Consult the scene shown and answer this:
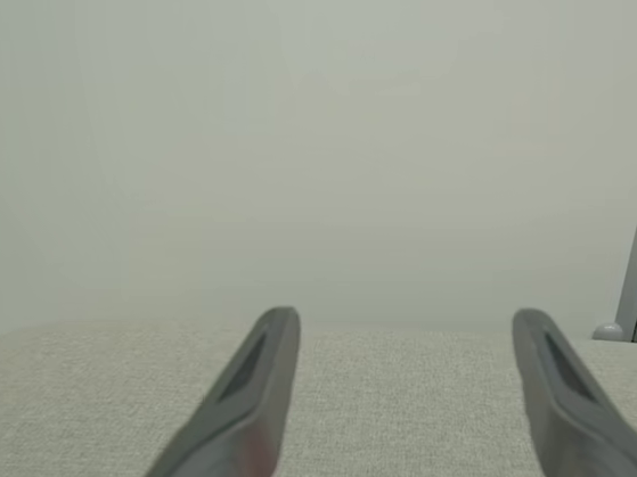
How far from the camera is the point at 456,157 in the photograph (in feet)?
2.153

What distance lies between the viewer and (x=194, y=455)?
0.075 m

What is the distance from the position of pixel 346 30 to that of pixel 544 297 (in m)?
0.401

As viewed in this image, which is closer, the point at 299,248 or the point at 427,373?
the point at 427,373

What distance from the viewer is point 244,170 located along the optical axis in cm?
72.2

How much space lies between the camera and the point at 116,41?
70.6 cm

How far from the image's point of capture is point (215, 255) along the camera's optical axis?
77.0cm

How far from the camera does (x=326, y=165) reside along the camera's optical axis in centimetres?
69.6

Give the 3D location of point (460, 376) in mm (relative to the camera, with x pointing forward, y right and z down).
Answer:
(365, 96, 95)

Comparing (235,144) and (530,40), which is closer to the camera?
(530,40)

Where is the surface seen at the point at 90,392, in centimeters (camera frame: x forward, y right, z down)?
(37.9, -14.4, 10.0)

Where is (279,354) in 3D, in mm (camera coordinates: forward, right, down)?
(93, -6, 19)

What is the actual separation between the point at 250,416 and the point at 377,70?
2.003 feet

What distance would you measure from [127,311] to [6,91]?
0.309 m

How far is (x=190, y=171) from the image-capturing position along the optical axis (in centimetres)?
73.8

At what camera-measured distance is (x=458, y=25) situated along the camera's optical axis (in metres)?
0.611

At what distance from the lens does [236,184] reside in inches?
28.76

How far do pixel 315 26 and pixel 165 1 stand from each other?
0.169 meters

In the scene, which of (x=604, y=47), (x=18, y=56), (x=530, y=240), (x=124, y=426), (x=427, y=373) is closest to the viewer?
(x=124, y=426)

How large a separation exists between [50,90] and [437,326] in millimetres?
556

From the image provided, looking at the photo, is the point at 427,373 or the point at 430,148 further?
the point at 430,148

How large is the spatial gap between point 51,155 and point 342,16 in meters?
0.407

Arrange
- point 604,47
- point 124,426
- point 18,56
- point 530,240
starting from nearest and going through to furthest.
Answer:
point 124,426 → point 604,47 → point 530,240 → point 18,56
